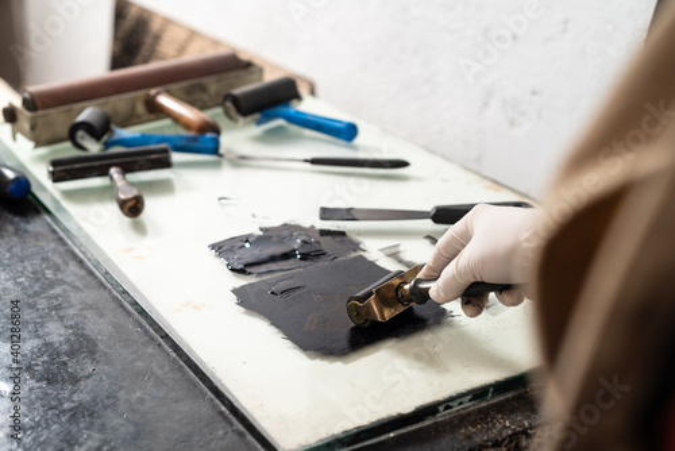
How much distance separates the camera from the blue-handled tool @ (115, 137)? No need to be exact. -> Roughly 1.5 metres
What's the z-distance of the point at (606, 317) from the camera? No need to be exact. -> Roughly 0.7 metres
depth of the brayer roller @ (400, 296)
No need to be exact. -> Roughly 1.2 metres
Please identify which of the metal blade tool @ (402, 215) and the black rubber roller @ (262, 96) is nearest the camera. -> The metal blade tool
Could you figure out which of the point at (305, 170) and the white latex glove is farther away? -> The point at (305, 170)
